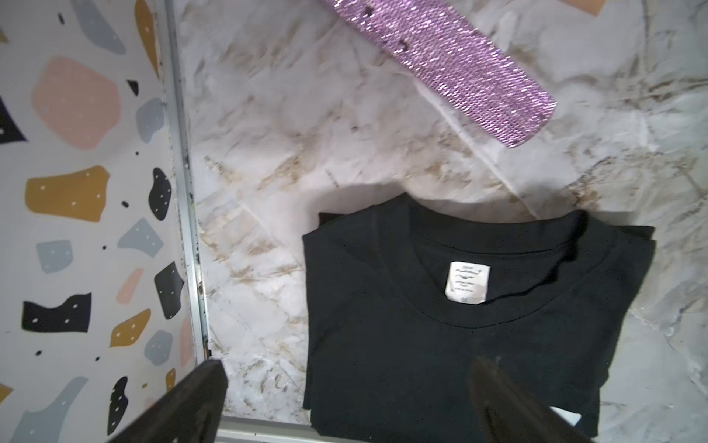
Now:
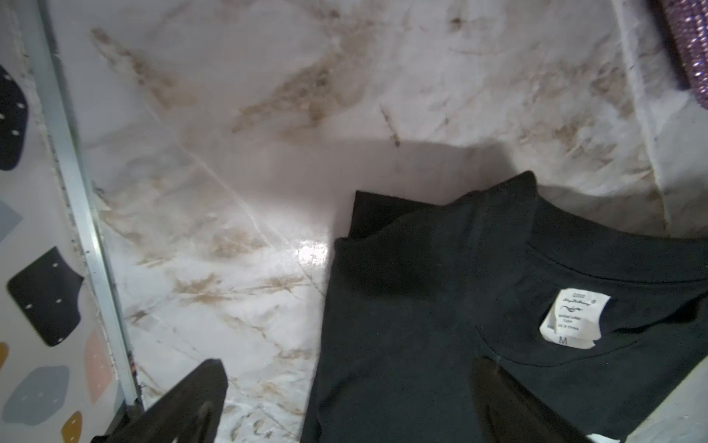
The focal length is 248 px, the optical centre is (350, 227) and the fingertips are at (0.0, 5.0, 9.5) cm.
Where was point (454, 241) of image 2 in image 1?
[366, 234]
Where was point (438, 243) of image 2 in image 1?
[356, 235]
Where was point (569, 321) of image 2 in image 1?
[465, 285]
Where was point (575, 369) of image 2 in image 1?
[500, 333]
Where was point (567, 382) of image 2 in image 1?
[496, 344]
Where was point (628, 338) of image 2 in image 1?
[531, 304]
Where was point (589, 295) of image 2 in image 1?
[476, 267]
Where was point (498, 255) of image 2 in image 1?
[396, 241]
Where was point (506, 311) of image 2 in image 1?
[420, 281]
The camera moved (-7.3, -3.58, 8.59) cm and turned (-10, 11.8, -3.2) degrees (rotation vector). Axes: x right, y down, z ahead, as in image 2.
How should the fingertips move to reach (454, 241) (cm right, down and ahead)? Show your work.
Match in image 1: (366, 234)
Lens distortion: small
Corrected for the turn = (366, 234) rotated by (10, -11.8, 3.2) degrees = (315, 190)
Disparity in x = 315 − 454 = -139 px
Pixels from centre = 315 − 350 = -35 px
Depth = (focal length × move right − pixels from centre × move ahead) / disparity = (248 × (-7.3) − (-35) × 8.59) / (-139) = (-1810.4 − (-300.65)) / (-139) = -1509.75 / (-139) = 10.9 cm
Right of the camera = (x − centre x) × depth / focal length = (454 − 350) × 10.9 / 248 = 4.6 cm
Down from the camera = (y − centre y) × depth / focal length = (241 − 227) × 10.9 / 248 = 0.6 cm
From the fingertips = (right, down, depth) − fingertips = (4.6, 0.6, 10.9) − (0.0, 5.0, 9.5) = (4.6, -4.4, 1.4) cm
If I closed now, would that point be between the fingertips? no
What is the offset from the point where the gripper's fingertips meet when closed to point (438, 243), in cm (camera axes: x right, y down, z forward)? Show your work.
Match in image 1: (356, 235)
Lens distortion: small
Corrected for the turn = (356, 235) rotated by (10, -11.8, 3.2) degrees = (305, 190)
Disparity in x = 305 − 438 = -133 px
Pixels from centre = 305 − 350 = -45 px
Depth = (focal length × move right − pixels from centre × move ahead) / disparity = (248 × (-7.3) − (-45) × 8.59) / (-133) = (-1810.4 − (-386.55)) / (-133) = -1423.85 / (-133) = 10.7 cm
Right of the camera = (x − centre x) × depth / focal length = (438 − 350) × 10.7 / 248 = 3.8 cm
Down from the camera = (y − centre y) × depth / focal length = (243 − 227) × 10.7 / 248 = 0.7 cm
From the fingertips = (right, down, depth) − fingertips = (3.8, 0.7, 10.7) − (0.0, 5.0, 9.5) = (3.8, -4.3, 1.2) cm
If I closed now, would that point be between the fingertips? no
